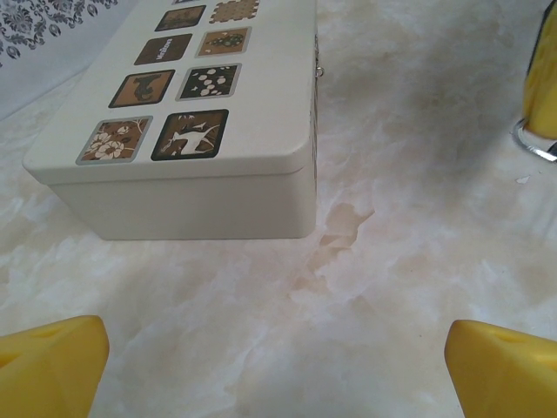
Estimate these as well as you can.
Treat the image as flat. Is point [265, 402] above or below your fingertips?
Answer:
below
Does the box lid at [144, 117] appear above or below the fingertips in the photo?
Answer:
above
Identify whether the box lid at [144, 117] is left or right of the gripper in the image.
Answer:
left
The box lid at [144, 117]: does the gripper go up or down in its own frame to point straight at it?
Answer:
up
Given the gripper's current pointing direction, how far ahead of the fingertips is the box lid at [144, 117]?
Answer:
about 5.8 inches
